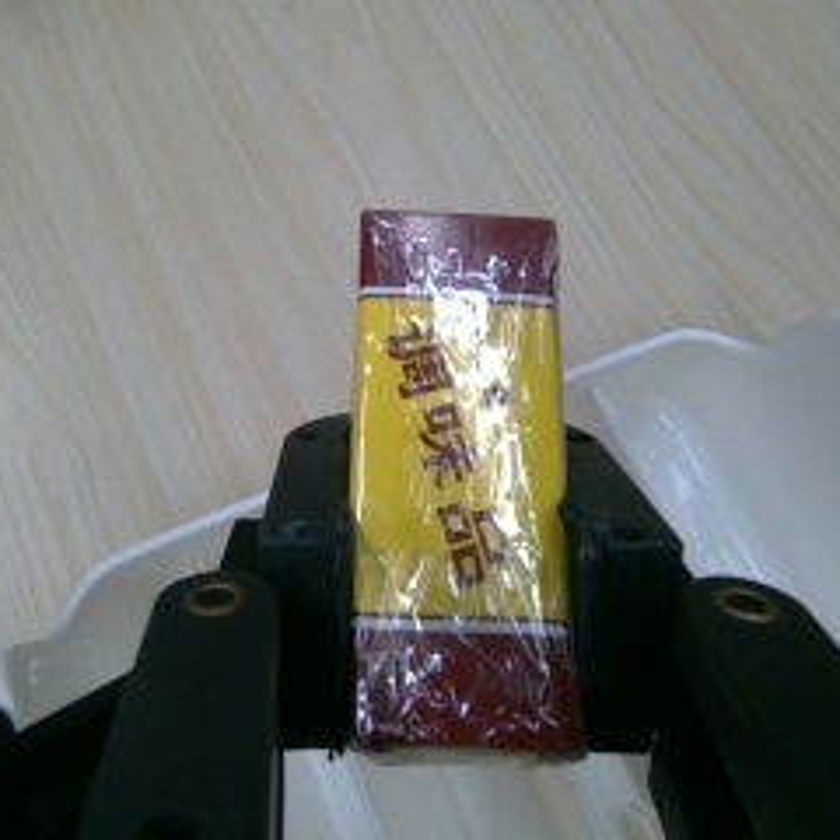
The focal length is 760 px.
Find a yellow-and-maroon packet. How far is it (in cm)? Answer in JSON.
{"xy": [467, 677], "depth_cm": 7.7}
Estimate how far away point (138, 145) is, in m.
0.316
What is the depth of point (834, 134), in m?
0.334
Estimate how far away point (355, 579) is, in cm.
8.1
